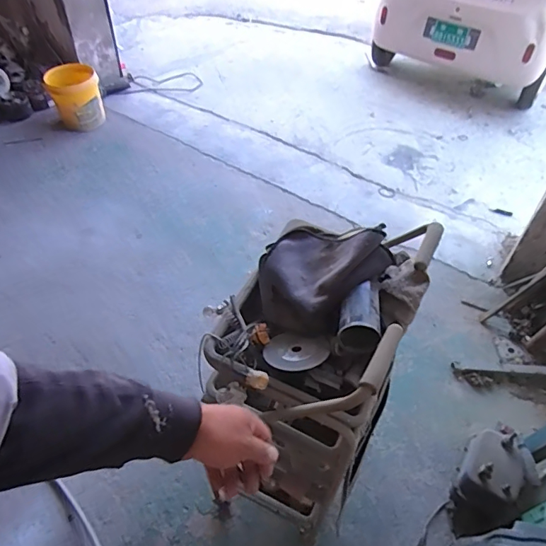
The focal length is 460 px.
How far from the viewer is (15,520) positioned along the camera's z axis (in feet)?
4.05

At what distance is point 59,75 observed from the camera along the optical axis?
2440 mm

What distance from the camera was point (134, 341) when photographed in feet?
5.49

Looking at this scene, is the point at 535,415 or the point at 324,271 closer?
the point at 324,271

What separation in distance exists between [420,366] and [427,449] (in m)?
0.29

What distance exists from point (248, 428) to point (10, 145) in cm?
255.7

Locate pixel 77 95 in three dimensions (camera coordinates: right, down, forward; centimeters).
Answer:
(-103.5, -93.8, 245.3)

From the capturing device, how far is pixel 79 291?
1876 mm

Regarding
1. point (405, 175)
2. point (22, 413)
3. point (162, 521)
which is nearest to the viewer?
point (22, 413)

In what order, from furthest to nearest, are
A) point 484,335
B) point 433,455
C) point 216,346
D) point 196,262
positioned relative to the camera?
point 196,262
point 484,335
point 433,455
point 216,346

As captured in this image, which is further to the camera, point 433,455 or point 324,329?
point 433,455

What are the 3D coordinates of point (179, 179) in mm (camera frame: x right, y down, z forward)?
(-451, -454, 2247)

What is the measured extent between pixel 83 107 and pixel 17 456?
8.066 feet

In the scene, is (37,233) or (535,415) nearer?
(535,415)

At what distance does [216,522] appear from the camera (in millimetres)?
1258

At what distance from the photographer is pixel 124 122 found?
2.61 m

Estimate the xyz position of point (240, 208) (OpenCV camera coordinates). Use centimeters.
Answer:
(-14.8, -29.5, 213.4)

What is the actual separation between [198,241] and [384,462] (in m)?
1.14

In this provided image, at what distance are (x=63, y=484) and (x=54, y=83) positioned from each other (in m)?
2.04

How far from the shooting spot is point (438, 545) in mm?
1229

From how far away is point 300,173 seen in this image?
7.548 feet

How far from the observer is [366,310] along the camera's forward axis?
71.5 centimetres

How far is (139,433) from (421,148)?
2.55 meters
